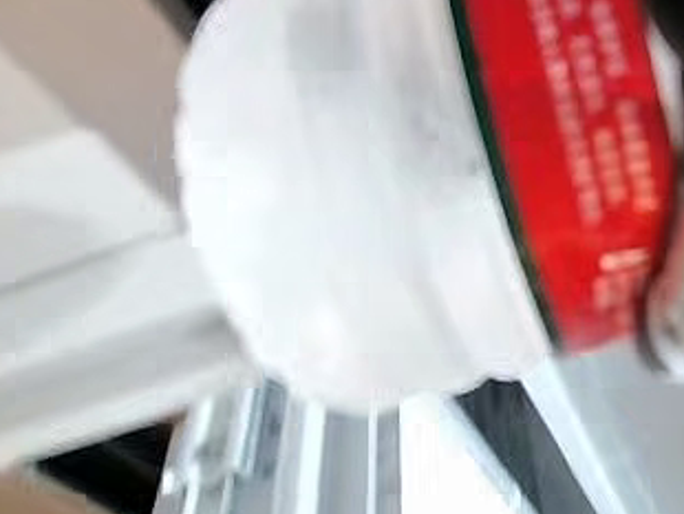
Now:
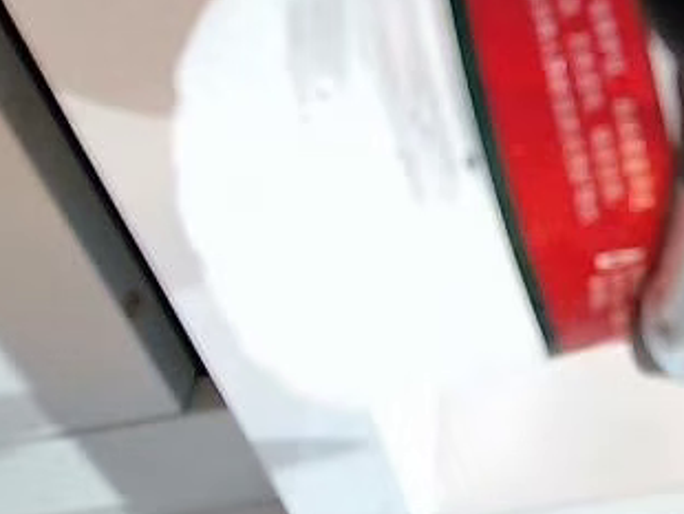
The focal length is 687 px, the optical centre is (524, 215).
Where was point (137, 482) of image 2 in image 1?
hidden
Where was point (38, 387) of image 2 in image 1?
[154, 184]
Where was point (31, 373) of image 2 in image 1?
[145, 172]
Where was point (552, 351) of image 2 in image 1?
on the gripper
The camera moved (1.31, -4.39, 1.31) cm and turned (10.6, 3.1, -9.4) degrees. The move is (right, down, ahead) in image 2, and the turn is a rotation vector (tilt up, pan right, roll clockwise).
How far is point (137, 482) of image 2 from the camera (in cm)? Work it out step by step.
In image 1: hidden, so can't triangulate
Estimated depth ≈ 24.7 cm
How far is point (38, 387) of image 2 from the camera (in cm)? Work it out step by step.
In image 1: (154, 184)
Lens distortion: small
With the camera's turn undone = (154, 184) rotated by (-10.6, -3.1, 9.4) degrees = (104, 247)
Disparity in y = 247 − 387 = -140 px
Pixels from centre = 247 − 215 = 32 px
Depth = (focal length × move down − pixels from centre × move ahead) ÷ disparity = (687 × (-4.39) − 32 × 1.31) ÷ (-140) = (-3015.93 − 41.92) ÷ (-140) = -3057.85 ÷ (-140) = 21.8 cm
